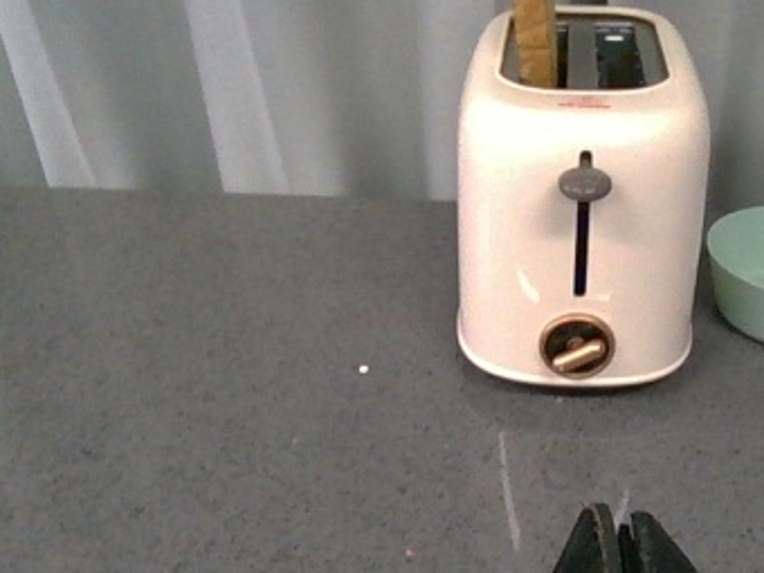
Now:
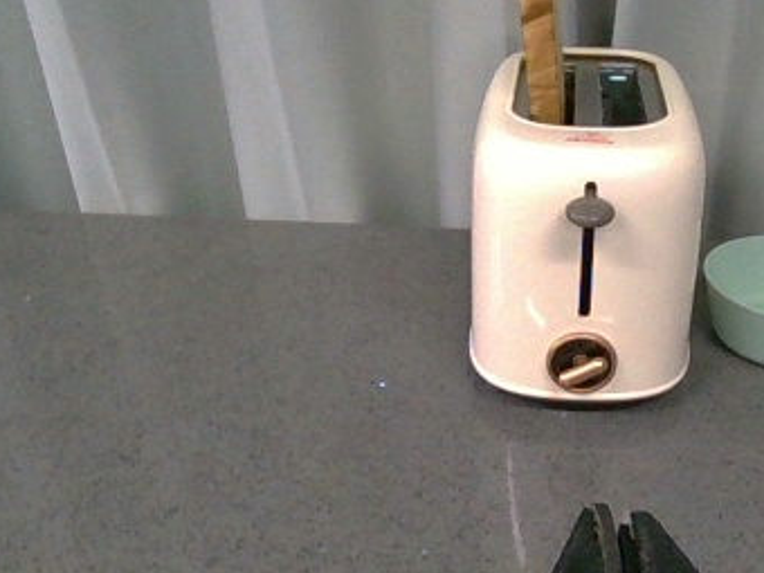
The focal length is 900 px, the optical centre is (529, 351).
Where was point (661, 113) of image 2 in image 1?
[661, 75]
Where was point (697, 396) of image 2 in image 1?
[700, 379]
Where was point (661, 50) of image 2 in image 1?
[661, 7]
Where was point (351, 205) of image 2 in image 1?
[332, 175]
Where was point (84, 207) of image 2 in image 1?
[50, 179]
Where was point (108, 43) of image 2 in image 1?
[70, 5]
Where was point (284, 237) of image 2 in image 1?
[262, 210]
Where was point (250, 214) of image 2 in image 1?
[226, 186]
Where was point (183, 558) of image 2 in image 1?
[148, 563]
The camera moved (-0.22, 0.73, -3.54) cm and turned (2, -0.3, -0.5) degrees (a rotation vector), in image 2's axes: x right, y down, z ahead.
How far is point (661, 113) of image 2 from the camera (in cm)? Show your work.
Match in image 1: (661, 75)
Lens distortion: small
Without the rotation = (661, 75) rotated by (-2, 0.3, 0.5) degrees = (667, 110)
Parallax in x = 667 - 661 = 6 px, too small to triangulate
Estimated depth: about 52.1 cm
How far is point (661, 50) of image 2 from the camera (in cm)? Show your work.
Match in image 1: (661, 7)
Lens distortion: small
Without the rotation = (661, 7) rotated by (-2, 0.3, 0.5) degrees = (667, 43)
Parallax in y = 43 - 50 = -7 px, too small to triangulate
Estimated depth: about 66.9 cm
